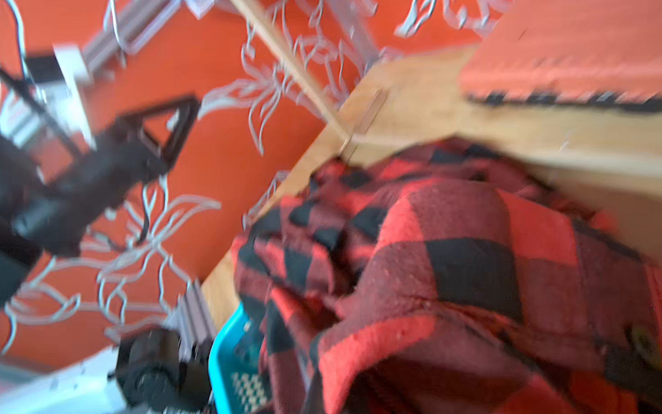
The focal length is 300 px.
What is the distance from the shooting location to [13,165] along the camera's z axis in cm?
29.0

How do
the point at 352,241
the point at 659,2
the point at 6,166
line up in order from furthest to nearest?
the point at 659,2, the point at 6,166, the point at 352,241

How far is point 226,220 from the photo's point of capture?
76.8 cm

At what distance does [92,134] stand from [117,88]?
0.35 meters

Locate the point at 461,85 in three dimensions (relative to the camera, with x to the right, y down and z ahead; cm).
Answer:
(20.6, -17.8, 47.0)

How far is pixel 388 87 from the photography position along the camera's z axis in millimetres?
708

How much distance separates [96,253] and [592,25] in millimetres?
905

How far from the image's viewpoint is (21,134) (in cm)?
53.3

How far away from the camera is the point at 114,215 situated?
64.1 centimetres

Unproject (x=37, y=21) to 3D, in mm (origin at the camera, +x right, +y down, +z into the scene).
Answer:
(-498, -293, 516)

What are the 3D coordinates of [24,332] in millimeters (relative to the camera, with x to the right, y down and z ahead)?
(-607, 232, 612)

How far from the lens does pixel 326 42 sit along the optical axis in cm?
79.4

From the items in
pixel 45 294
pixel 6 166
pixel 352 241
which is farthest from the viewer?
pixel 45 294

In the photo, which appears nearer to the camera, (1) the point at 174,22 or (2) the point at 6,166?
(2) the point at 6,166

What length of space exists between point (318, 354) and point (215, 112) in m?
0.71

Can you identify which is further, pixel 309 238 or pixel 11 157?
pixel 11 157

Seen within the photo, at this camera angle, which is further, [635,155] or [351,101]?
[351,101]

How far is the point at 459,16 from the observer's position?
1.970ft

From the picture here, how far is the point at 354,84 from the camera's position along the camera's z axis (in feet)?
2.86

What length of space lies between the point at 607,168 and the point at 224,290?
2.120 feet

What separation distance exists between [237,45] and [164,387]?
63.0 cm

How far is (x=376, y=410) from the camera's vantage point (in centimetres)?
7.6

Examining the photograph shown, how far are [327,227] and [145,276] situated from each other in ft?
2.04
